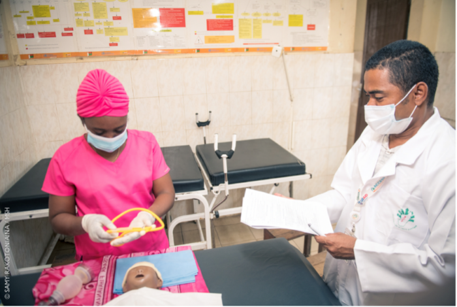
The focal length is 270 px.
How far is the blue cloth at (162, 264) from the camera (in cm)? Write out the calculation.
Endpoints: (114, 277), (196, 264)
True span: about 28.8 cm
Span in pixels = sqrt((196 - 114)^2 + (277 - 264)^2) = 83 px
Distance = focal length * true span / span in pixels = 270 * 28.8 / 83 = 93.7 cm
